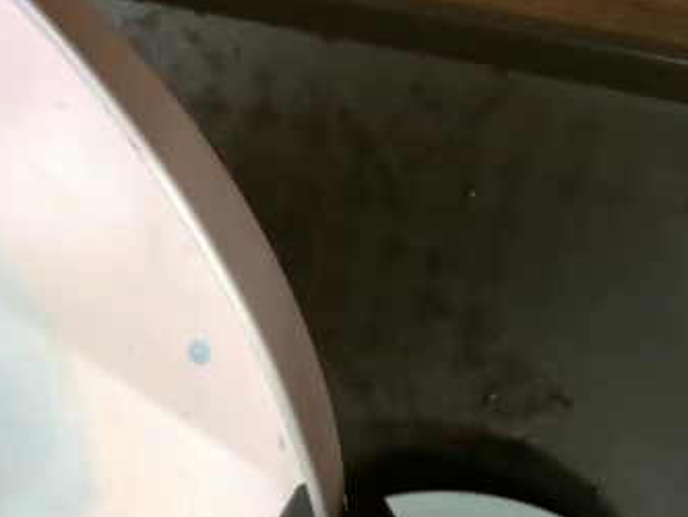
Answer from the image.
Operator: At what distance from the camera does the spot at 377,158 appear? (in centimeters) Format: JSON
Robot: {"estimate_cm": 23.0}
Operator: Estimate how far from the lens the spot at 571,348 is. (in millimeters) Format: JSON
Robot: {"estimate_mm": 235}
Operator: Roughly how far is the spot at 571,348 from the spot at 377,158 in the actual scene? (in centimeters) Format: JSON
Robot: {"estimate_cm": 9.5}
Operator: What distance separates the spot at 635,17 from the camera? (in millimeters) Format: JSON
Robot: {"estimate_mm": 216}
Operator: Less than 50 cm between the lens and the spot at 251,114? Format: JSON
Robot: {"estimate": true}
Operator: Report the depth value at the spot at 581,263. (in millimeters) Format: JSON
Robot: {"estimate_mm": 230}
